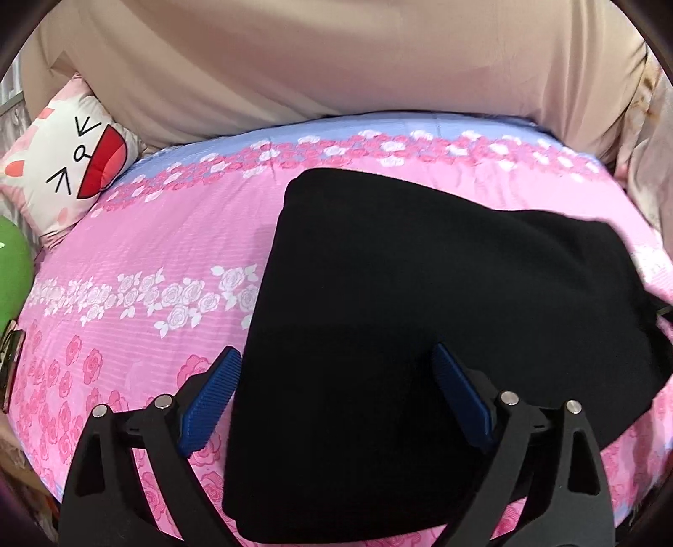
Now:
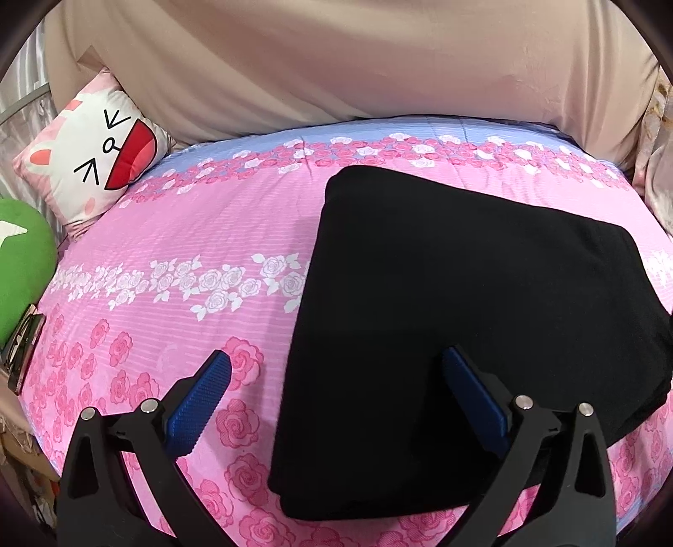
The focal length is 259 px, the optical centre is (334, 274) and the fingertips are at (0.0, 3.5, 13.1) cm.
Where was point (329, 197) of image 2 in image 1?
[288, 202]
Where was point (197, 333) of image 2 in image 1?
[160, 350]
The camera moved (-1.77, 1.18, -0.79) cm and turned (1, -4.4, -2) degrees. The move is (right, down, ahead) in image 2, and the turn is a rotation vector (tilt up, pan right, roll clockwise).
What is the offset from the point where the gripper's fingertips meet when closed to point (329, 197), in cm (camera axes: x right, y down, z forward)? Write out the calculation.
Same point in image 1: (288, 202)
Lens distortion: too large to triangulate
Estimated depth: about 20.0 cm
Right of the camera: about -0.4 cm
Down from the camera: about -6.1 cm
Offset = (right, down, depth) - fingertips = (-0.4, -6.1, 20.0) - (0.0, 3.5, 13.1) = (-0.4, -9.6, 6.9) cm
Would closing now pinch that exact spot? no
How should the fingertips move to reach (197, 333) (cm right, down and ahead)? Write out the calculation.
Same point in image 1: (160, 350)
Lens distortion: too large to triangulate
Estimated depth: about 18.1 cm
Right of the camera: about -10.9 cm
Down from the camera: about 4.7 cm
Offset = (right, down, depth) - fingertips = (-10.9, 4.7, 18.1) - (0.0, 3.5, 13.1) = (-10.9, 1.2, 5.0) cm
Would closing now pinch that exact spot? no
